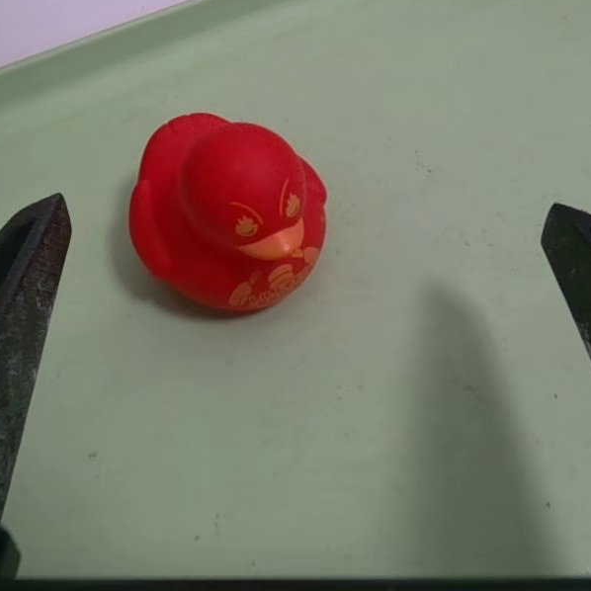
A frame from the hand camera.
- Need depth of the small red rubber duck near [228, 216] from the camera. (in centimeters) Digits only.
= 12.4
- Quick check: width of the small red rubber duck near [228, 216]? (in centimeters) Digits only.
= 4.5
